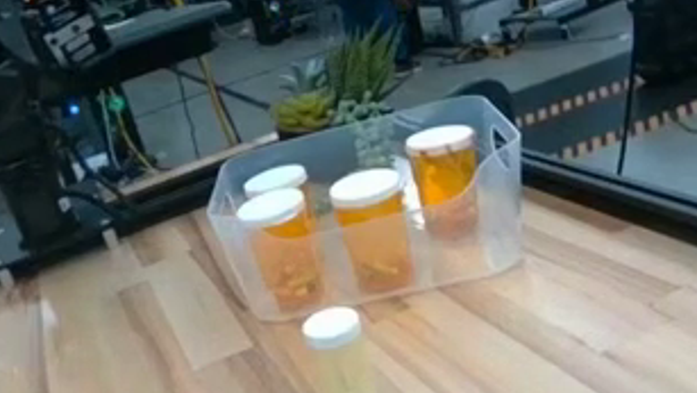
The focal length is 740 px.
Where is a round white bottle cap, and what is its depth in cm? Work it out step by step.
Pixel: (273, 210)
Opposite edges: (238, 219), (303, 198)
Size in pixels = sqrt((303 - 238)^2 + (219 - 198)^2) = 68 px
True size: about 4.5 cm
Distance = focal length * true size / size in pixels = 740 * 4.5 / 68 = 49.0 cm
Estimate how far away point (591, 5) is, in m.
4.096
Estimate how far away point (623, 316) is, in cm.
39.1
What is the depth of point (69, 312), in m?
0.616
